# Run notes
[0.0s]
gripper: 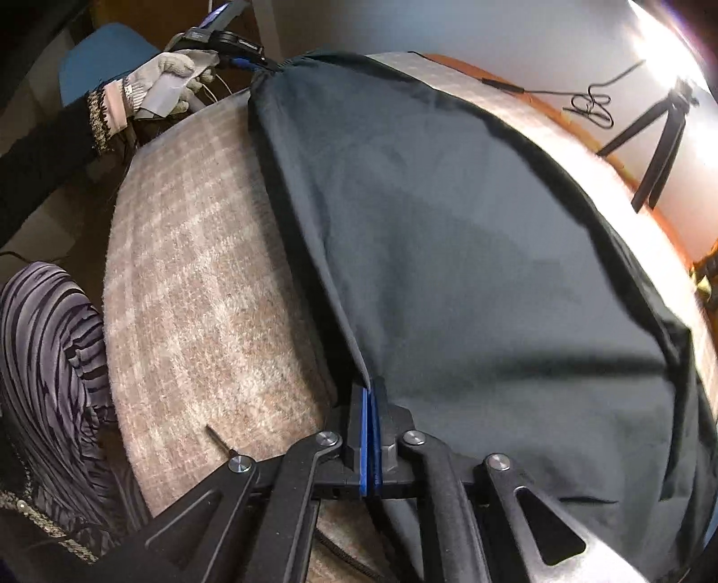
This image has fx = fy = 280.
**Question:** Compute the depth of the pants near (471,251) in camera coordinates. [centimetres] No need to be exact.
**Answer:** 15 centimeters

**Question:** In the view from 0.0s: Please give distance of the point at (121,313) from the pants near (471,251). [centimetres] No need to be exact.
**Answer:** 24 centimeters

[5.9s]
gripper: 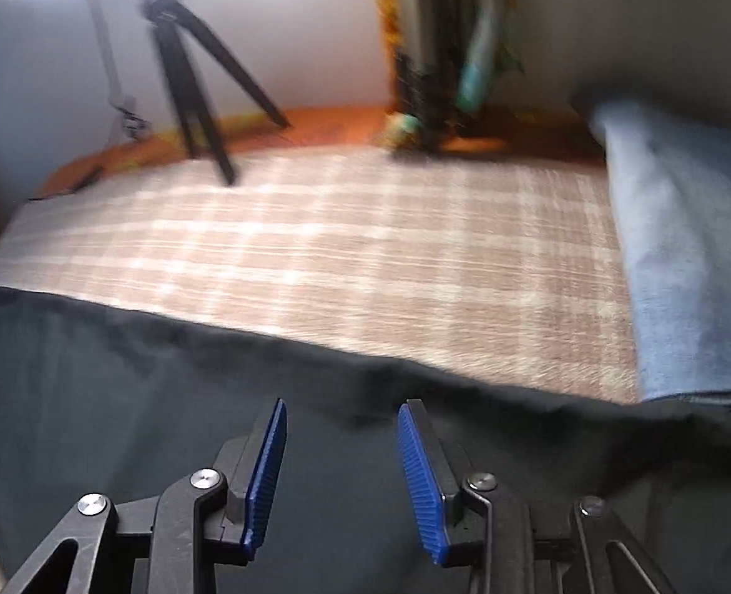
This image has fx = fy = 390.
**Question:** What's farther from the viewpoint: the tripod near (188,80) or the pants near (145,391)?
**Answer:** The tripod

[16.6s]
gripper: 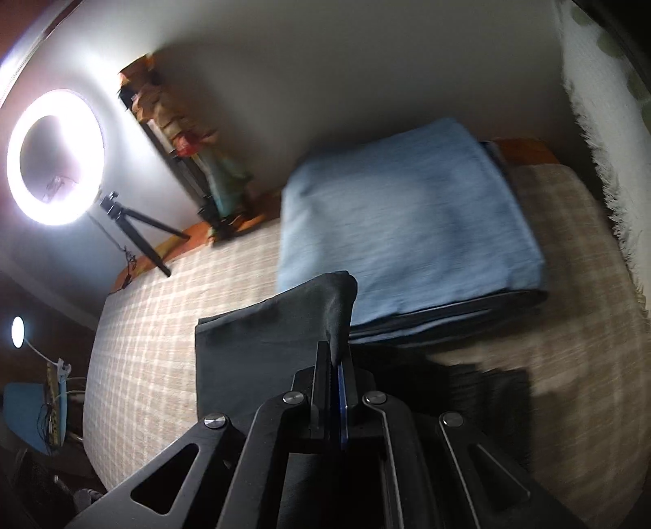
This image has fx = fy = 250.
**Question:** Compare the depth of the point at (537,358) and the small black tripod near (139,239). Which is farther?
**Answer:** The small black tripod near (139,239)

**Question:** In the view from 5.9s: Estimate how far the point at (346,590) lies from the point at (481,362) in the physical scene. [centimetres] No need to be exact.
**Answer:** 12 centimeters

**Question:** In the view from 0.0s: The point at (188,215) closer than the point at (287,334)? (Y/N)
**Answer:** N

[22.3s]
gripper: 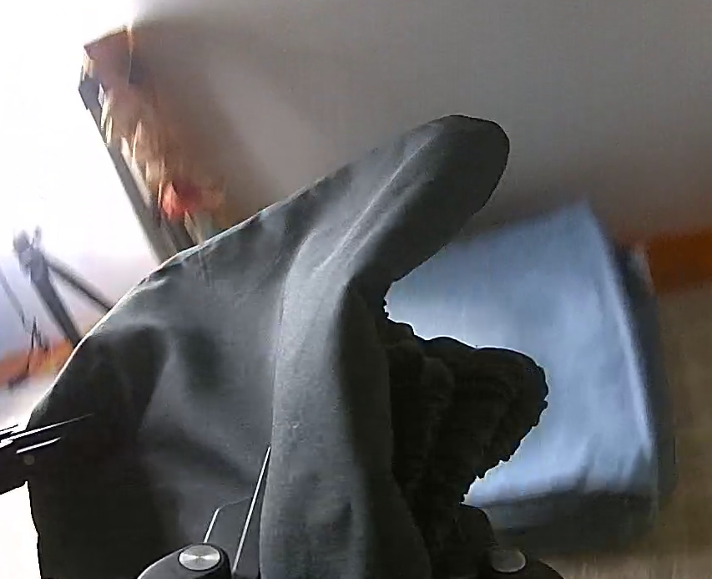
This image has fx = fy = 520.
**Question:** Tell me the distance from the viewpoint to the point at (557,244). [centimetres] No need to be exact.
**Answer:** 37 centimeters

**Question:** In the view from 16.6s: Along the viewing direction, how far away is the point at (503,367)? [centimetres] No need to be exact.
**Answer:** 16 centimeters

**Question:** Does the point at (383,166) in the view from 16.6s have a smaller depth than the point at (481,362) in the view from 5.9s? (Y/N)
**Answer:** N

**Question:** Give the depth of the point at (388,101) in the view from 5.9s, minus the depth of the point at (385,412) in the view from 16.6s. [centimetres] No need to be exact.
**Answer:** 26 centimeters

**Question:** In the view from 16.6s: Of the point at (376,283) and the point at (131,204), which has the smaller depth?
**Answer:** The point at (376,283)

